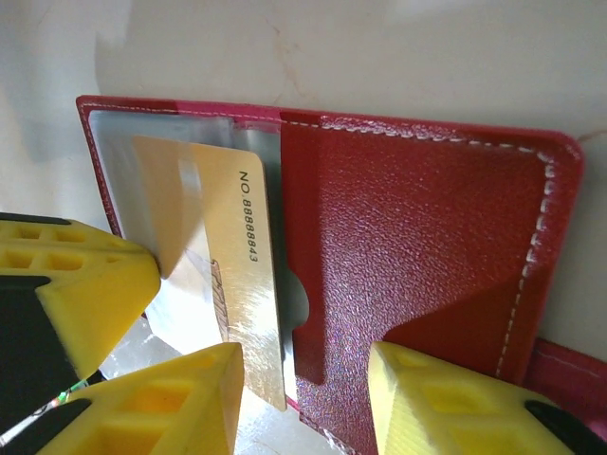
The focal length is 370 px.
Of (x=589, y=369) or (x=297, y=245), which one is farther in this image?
(x=297, y=245)

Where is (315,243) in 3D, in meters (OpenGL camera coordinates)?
(0.003, -0.004, -0.090)

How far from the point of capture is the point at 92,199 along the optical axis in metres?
0.182

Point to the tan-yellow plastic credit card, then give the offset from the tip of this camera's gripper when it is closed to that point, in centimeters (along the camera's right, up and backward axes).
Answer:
[228, 256], offset (-2.2, 2.5, -1.3)

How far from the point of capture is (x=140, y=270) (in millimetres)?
129

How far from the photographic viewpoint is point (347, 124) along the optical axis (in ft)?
0.242

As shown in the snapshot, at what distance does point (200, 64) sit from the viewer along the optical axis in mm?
100

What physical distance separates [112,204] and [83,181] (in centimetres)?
5.0

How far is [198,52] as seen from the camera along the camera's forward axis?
0.324 ft

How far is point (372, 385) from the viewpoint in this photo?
89 mm

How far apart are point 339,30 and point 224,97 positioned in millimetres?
39

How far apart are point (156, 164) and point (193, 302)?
0.162 feet

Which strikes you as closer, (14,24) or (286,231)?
(286,231)

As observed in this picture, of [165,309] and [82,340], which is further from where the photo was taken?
[165,309]

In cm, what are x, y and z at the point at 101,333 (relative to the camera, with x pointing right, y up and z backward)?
(-6.3, -3.3, -11.6)

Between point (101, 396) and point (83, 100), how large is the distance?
11.7 centimetres

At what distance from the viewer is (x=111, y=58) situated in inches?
4.93

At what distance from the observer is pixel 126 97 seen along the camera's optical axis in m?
0.126
